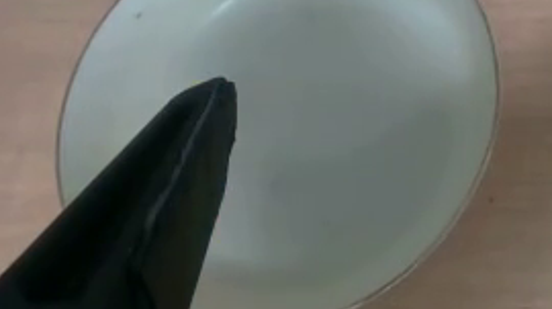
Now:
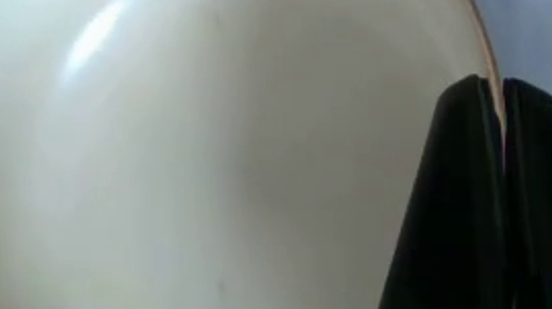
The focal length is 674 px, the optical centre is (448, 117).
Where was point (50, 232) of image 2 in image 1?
out of view
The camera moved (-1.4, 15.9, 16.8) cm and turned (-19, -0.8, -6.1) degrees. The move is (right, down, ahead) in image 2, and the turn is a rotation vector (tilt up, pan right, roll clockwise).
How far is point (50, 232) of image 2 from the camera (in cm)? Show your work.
In image 1: out of view, so can't triangulate
Depth by eye ~ 17.1 cm
